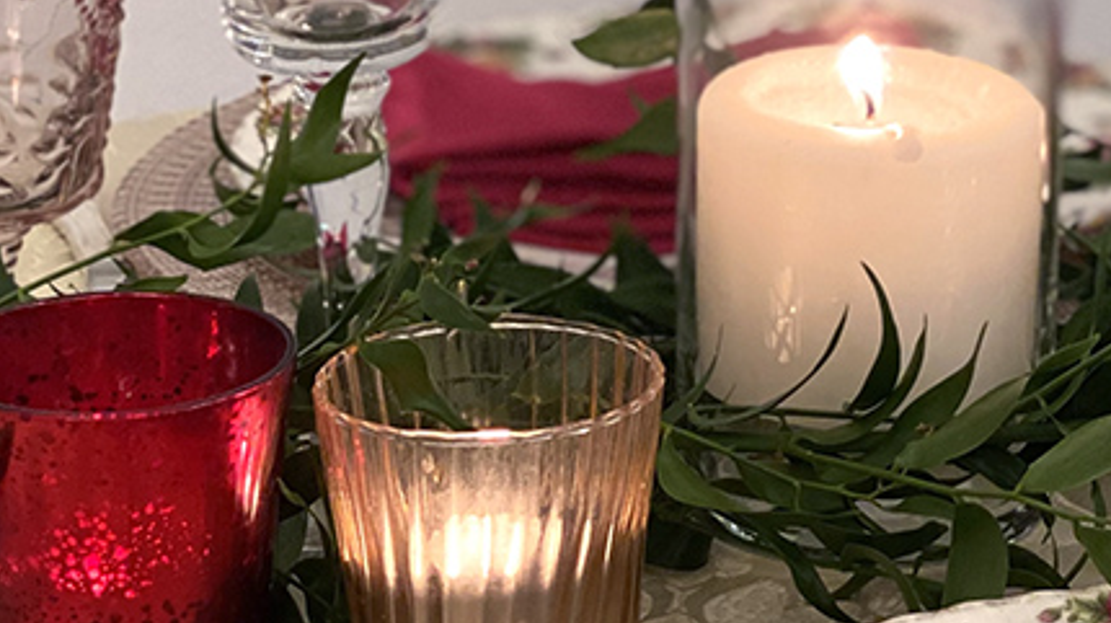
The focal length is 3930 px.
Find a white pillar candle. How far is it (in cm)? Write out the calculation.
Pixel: (872, 208)
Edges: (696, 290), (1045, 140)
Span in the image = sqrt((1045 - 696)**2 + (290 - 140)**2) = 380 px
Real span ~ 8.2 cm
Distance from the camera = focal length * real span / span in the image = 3930 * 8.2 / 380 = 84.8 cm
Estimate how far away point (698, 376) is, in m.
0.864
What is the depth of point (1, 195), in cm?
83.2
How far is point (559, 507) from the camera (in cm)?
75.1
